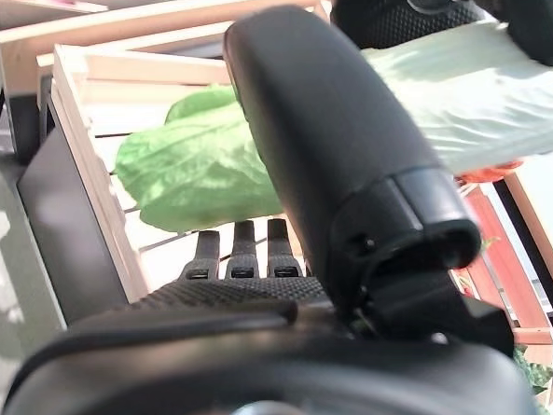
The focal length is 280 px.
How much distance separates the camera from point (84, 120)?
377mm

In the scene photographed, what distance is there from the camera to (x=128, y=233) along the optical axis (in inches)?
14.38

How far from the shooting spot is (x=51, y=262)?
617mm

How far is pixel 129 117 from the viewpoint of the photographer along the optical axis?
0.533 metres

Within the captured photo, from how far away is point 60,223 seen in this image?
533 mm

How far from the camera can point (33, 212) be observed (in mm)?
638

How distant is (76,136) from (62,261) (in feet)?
1.012

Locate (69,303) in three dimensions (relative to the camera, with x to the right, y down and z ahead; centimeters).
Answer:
(-44.2, 20.5, 59.7)

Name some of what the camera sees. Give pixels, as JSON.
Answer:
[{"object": "leaves", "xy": [190, 170]}]

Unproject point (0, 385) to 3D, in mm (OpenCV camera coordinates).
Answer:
(-520, 337, 515)

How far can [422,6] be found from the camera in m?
0.191

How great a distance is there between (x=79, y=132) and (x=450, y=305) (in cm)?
47.5

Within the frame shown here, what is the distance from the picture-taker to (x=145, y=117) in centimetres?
55.8
